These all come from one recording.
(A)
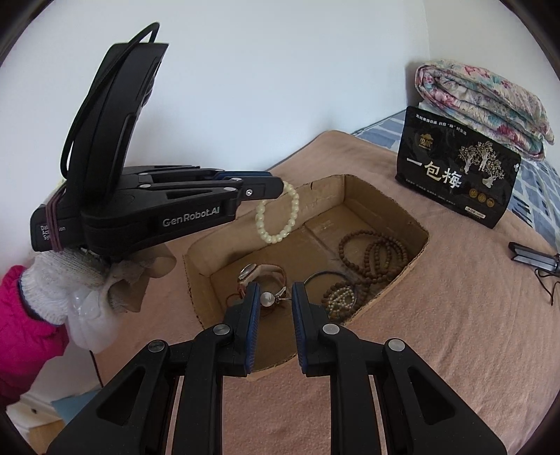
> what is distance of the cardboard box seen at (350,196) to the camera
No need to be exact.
316mm.
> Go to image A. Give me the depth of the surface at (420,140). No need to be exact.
281mm.
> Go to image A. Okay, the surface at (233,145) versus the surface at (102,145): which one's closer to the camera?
The surface at (102,145).
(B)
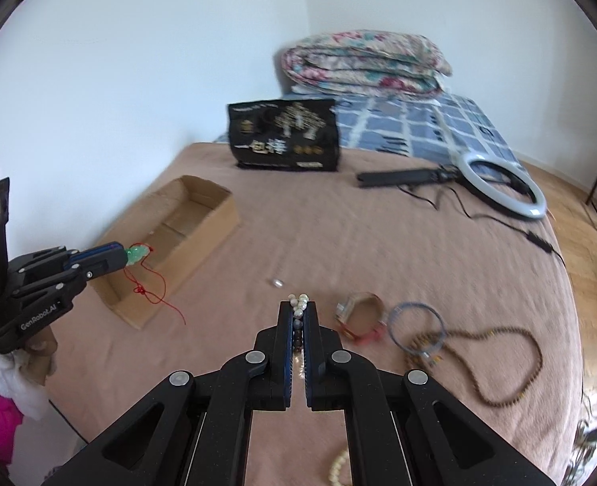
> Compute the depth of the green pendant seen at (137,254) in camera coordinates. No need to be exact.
179mm.
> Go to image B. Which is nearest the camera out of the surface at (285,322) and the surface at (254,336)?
The surface at (285,322).
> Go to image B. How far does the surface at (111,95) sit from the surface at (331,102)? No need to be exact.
499mm.
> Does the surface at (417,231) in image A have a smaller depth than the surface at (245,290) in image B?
Yes.
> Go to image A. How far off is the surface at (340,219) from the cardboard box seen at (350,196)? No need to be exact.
42mm.
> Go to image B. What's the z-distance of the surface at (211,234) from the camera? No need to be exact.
349mm.
